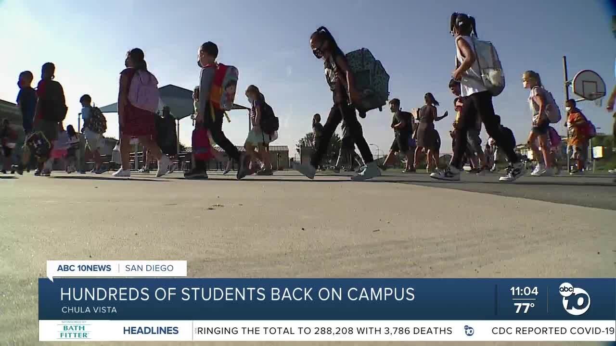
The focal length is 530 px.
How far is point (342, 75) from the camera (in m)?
4.39
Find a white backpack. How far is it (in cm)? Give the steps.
Location: (489, 66)
Edge pixels: (475, 37), (499, 94)
Size in the image = √((499 − 475)² + (94 − 37)²) = 62 px
Actual size ≈ 45.3 cm
Depth = focal length × actual size ÷ size in the image = 530 × 45.3 ÷ 62 = 387.2 cm
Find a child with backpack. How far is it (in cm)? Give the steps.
Location: (475, 96)
Edge pixels: (466, 14), (500, 180)
Size in the image = √((500 − 466)² + (180 − 14)²) = 169 px
Actual size ≈ 127.4 cm
Depth = focal length × actual size ÷ size in the image = 530 × 127.4 ÷ 169 = 399.5 cm
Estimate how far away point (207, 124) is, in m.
4.88
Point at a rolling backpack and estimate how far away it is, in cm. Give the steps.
Location: (368, 80)
Edge pixels: (360, 49), (379, 110)
Size in the image = √((379 − 360)² + (110 − 49)²) = 64 px
Actual size ≈ 53.7 cm
Depth = focal length × actual size ÷ size in the image = 530 × 53.7 ÷ 64 = 444.7 cm
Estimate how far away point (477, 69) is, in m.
3.94
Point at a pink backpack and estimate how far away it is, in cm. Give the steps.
Location: (144, 91)
Edge pixels: (140, 70), (148, 111)
Size in the image = √((148 − 140)² + (111 − 70)²) = 42 px
Actual size ≈ 38.2 cm
Depth = focal length × actual size ÷ size in the image = 530 × 38.2 ÷ 42 = 482.0 cm
